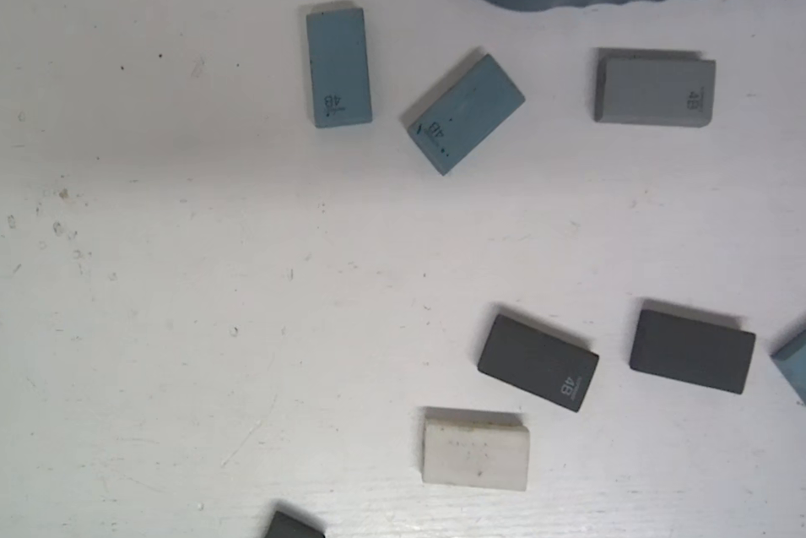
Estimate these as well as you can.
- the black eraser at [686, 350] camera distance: 23.8 cm.
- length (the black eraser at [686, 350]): 4.7 cm.
